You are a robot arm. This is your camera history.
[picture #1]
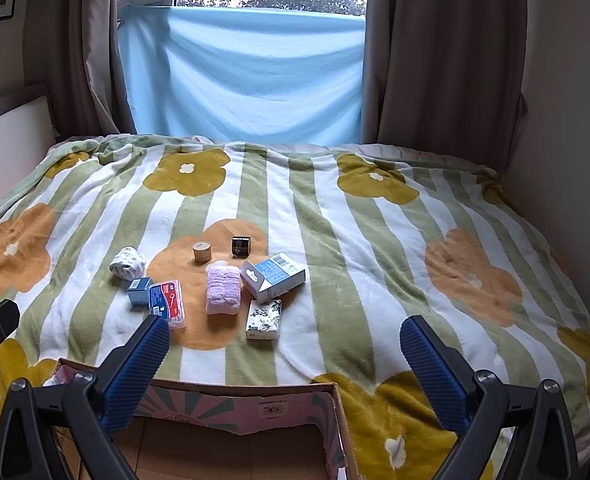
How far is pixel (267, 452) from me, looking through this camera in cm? 19 centimeters
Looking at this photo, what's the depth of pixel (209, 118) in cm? 77 centimeters
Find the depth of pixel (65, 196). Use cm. 36 centimeters
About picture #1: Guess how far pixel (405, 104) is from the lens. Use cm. 65 centimeters
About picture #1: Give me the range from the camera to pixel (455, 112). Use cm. 65 centimeters
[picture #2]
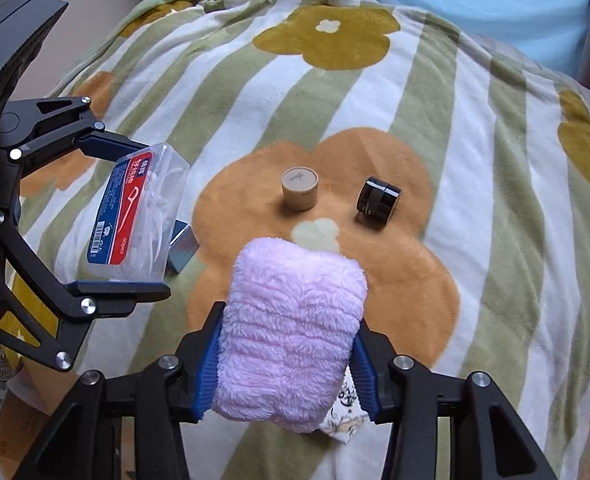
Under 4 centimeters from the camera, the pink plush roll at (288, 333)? no
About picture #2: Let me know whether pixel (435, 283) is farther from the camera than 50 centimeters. no
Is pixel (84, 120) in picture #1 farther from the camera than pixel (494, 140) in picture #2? yes
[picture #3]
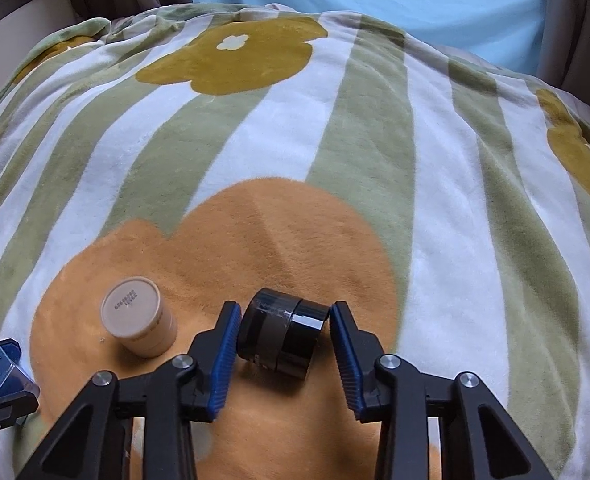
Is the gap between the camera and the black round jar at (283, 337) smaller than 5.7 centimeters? no
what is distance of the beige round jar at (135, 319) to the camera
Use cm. 11 centimeters
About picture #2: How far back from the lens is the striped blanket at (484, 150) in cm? 26 centimeters
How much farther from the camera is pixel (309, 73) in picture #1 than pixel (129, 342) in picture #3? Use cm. 60 centimeters
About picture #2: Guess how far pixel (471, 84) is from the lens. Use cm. 30 centimeters
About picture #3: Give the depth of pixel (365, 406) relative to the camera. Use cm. 7 centimeters
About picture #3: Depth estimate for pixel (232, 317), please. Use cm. 10 centimeters
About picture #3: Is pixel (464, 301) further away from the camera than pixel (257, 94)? no
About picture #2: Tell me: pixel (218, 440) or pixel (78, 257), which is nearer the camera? pixel (218, 440)
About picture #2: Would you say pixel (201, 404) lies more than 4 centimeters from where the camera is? yes
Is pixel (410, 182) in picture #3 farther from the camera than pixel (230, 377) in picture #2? yes
